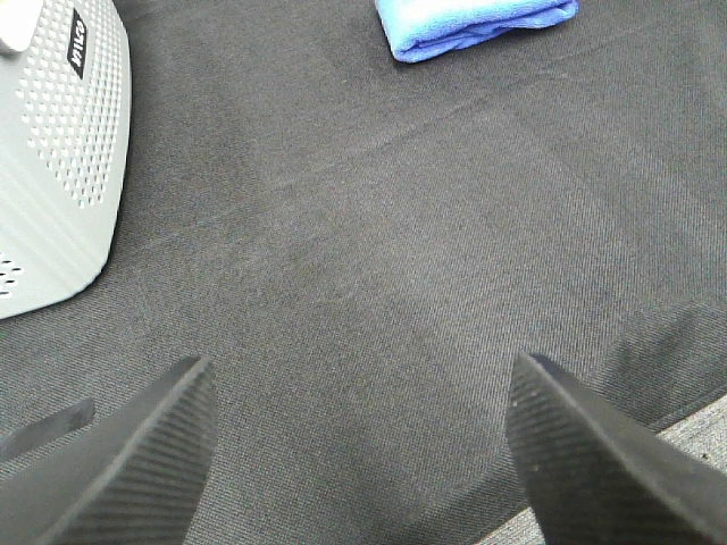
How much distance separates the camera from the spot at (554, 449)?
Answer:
4 inches
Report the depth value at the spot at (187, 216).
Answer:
17 inches
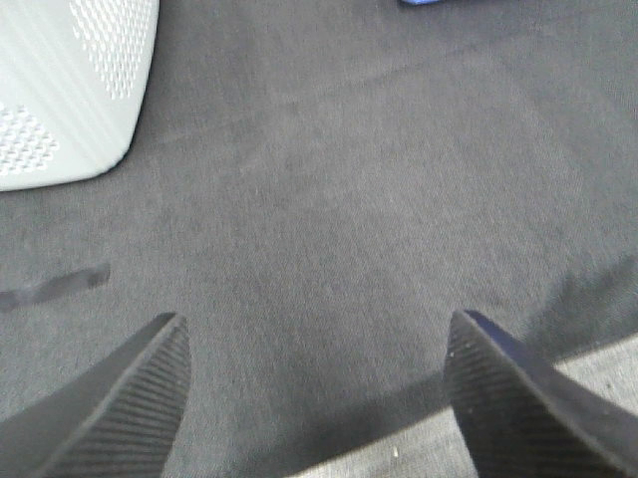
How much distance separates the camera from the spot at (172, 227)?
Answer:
15 inches
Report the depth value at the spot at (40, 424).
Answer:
3 inches
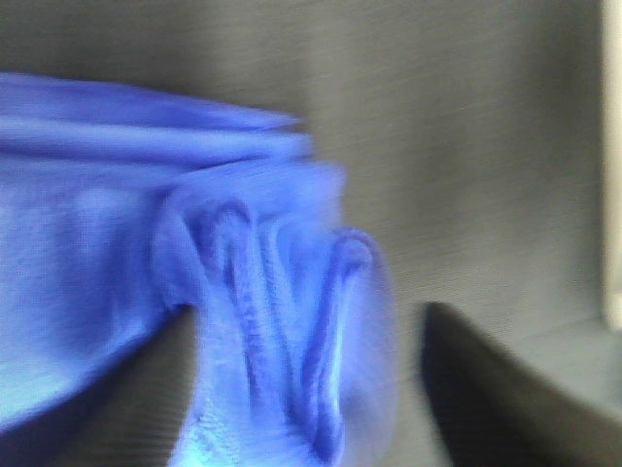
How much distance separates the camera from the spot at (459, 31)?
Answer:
10 inches
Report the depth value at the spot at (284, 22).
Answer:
8 inches
